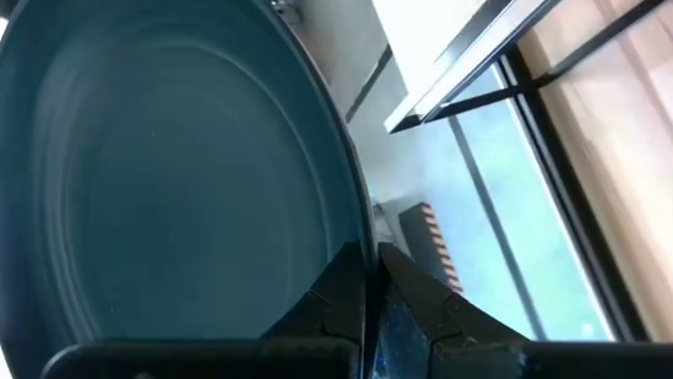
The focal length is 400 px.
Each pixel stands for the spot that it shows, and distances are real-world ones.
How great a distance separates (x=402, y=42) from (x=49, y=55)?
0.257 m

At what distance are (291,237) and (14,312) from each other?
13.4cm

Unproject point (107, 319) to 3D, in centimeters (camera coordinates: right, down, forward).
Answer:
(-10.1, 5.7, 17.3)

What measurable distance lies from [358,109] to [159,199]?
10.087ft

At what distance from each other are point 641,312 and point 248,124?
39.9 cm

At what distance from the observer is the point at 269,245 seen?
0.141m

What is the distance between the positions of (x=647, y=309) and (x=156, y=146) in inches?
16.38

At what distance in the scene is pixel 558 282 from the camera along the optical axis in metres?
1.620

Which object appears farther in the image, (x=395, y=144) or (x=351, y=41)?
(x=351, y=41)

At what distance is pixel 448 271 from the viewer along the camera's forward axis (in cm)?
247.5

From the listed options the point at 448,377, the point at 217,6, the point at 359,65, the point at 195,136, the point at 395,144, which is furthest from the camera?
the point at 359,65

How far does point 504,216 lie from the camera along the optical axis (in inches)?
72.24

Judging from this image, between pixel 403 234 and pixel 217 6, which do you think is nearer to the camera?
pixel 217 6

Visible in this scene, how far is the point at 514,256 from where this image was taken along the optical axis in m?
1.844

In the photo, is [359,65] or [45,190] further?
[359,65]

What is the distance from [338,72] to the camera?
3314 mm

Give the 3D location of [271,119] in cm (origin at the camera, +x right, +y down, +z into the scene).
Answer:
(-2.1, -2.2, 12.8)

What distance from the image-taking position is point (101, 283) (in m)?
0.174

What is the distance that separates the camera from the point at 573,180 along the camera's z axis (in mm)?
379

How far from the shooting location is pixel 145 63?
145 mm

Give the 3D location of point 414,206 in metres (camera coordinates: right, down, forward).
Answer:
(0.526, 0.115, 2.668)

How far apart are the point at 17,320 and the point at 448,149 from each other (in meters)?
2.104

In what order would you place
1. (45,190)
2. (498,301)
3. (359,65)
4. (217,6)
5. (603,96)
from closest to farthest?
(217,6) < (45,190) < (603,96) < (498,301) < (359,65)
